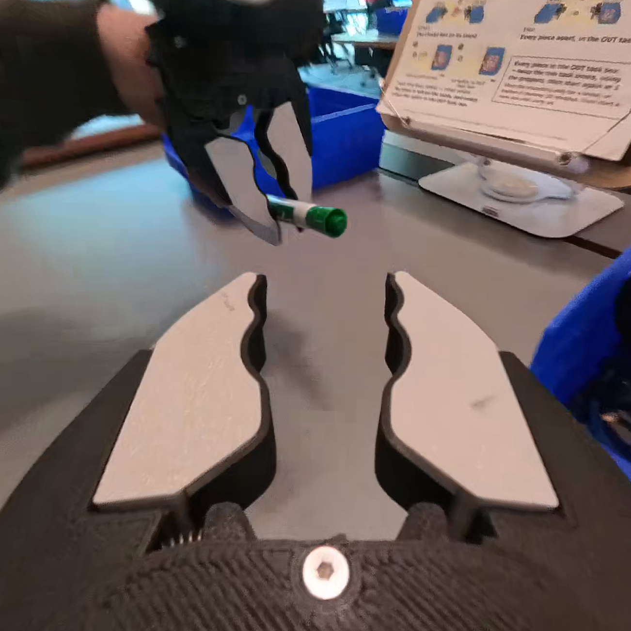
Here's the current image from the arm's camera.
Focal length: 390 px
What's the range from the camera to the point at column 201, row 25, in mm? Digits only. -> 169
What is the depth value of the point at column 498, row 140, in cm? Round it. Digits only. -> 39
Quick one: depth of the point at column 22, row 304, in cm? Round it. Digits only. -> 41
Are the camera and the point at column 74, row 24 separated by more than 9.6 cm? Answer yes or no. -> yes
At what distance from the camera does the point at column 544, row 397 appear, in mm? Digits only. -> 80
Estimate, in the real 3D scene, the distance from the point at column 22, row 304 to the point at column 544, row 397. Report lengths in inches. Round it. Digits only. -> 19
